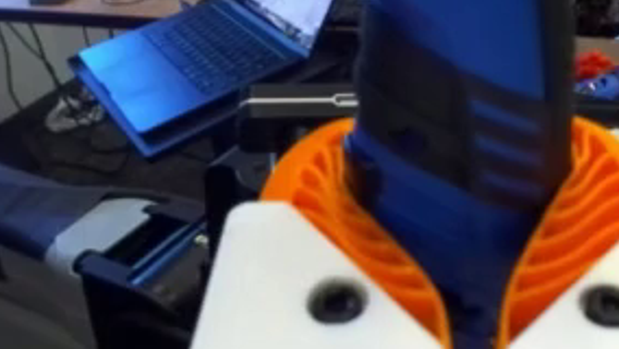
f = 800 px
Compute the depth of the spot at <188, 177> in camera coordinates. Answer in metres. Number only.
2.66
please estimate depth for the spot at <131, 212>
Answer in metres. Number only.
0.45
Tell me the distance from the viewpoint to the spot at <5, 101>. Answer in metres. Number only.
3.04
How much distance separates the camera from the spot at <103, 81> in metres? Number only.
1.14
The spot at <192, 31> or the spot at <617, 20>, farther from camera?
spot at <617, 20>
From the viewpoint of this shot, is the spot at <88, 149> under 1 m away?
no
